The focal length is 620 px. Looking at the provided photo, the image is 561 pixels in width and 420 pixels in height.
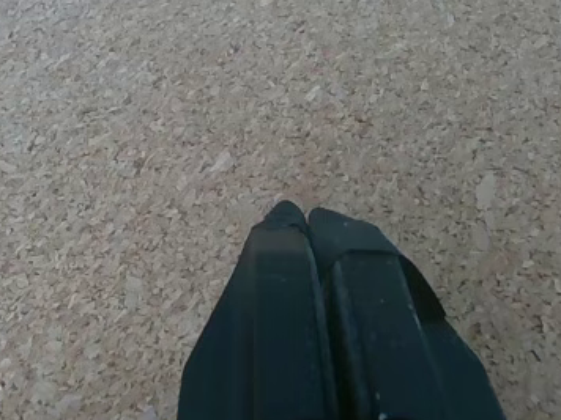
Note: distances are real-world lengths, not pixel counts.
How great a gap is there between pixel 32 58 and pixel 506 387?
127 millimetres

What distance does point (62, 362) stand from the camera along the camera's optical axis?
10.1cm

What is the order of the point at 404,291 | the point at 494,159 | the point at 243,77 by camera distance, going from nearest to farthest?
the point at 404,291, the point at 494,159, the point at 243,77

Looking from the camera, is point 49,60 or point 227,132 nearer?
point 227,132

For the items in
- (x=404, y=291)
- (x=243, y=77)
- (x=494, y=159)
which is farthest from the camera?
(x=243, y=77)

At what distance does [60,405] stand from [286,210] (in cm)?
4.7

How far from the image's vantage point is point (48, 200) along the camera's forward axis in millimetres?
122

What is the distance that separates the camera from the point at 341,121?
126mm

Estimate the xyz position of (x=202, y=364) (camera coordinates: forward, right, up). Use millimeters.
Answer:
(76, -10, -19)

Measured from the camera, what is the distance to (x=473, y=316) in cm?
9.9

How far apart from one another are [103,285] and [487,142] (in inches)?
2.99

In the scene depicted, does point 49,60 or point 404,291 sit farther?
point 49,60

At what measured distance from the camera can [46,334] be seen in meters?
0.104

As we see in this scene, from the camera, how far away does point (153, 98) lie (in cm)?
13.6

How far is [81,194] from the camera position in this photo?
0.399 feet

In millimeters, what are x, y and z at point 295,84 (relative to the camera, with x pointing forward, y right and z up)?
(134, 3, 27)

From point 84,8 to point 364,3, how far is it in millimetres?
73

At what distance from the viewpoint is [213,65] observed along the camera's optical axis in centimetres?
14.0

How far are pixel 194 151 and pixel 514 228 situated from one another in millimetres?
62

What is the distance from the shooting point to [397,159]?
118 mm

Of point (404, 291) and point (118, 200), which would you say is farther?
point (118, 200)

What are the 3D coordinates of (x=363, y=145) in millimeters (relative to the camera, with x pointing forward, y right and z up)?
(121, 16, 13)
